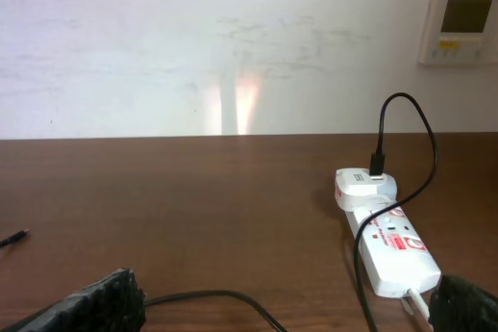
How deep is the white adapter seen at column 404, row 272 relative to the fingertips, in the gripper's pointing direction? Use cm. 15.4
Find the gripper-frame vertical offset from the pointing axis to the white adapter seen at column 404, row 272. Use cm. down 13.5
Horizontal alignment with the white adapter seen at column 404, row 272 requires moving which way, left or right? right
